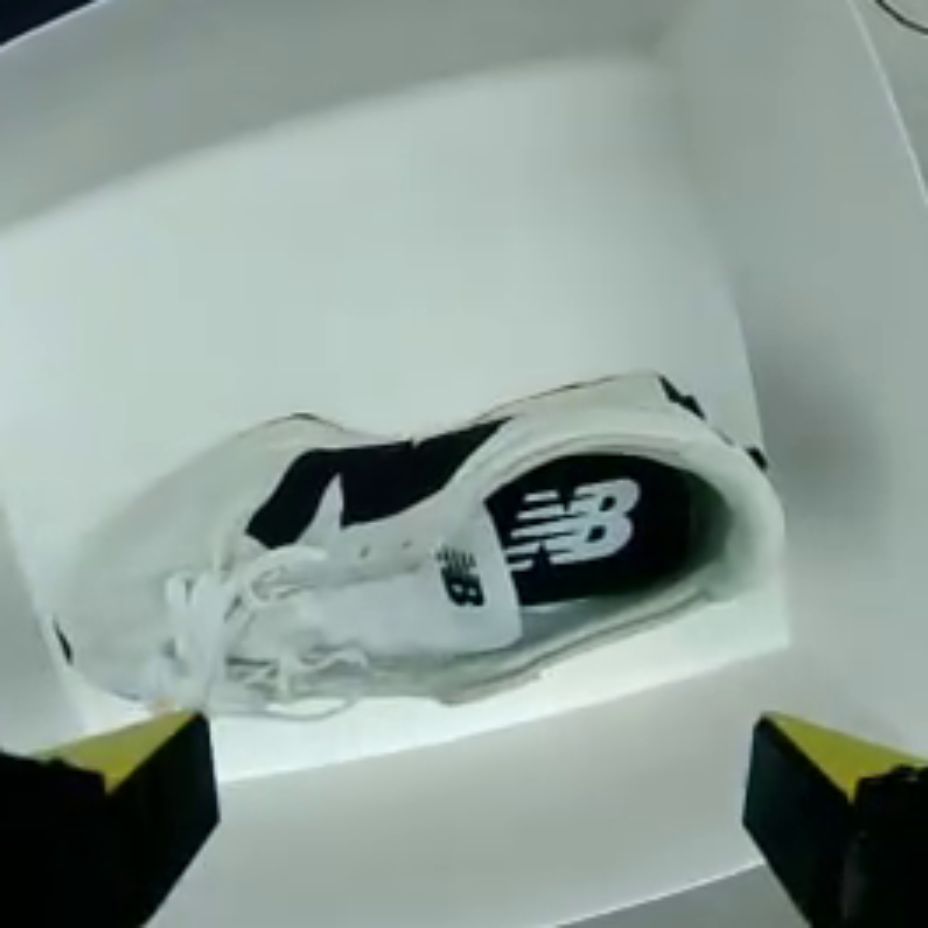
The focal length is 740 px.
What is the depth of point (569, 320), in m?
0.312
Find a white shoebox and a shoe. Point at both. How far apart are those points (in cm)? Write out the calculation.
White shoebox: at (404, 169), depth ≈ 30.1 cm
Shoe: at (327, 569), depth ≈ 23.6 cm
Gap across the image ≈ 16.2 cm
Depth gap = 30.1 - 23.6 = 6.5 cm
Total distance = √(gap across the image² + depth gap²) = √(16.2² + 6.5²) = 17.5 cm
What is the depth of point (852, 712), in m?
0.266
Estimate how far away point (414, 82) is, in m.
0.289
